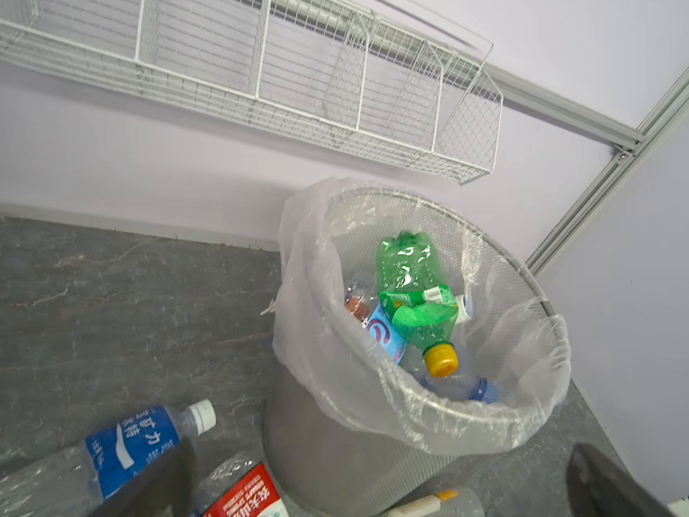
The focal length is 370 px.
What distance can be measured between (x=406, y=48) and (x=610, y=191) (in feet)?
1.88

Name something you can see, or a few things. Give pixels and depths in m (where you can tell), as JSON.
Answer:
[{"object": "blue bottle", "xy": [133, 445], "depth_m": 0.372}, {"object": "clear bag", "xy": [311, 299]}]

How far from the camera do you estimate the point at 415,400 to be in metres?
0.23

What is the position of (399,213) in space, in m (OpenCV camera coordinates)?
(0.066, -0.049, 0.434)

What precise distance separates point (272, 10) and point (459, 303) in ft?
1.38

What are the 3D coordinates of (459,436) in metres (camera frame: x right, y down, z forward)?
(0.076, 0.107, 0.236)

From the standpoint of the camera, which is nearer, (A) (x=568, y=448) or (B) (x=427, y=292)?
(B) (x=427, y=292)

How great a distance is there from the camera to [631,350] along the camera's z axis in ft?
2.37

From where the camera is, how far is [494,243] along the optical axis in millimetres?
424

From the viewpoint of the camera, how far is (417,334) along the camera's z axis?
379 mm

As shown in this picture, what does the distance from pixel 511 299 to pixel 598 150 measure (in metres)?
0.56

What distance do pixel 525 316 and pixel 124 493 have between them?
379mm

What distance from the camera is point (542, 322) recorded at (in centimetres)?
35.7

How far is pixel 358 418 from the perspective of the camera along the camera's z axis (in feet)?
0.84

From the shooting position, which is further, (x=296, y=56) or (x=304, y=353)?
(x=296, y=56)

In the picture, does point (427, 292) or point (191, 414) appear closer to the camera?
point (427, 292)

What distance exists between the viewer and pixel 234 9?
0.49 meters

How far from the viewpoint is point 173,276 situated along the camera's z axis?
0.59m
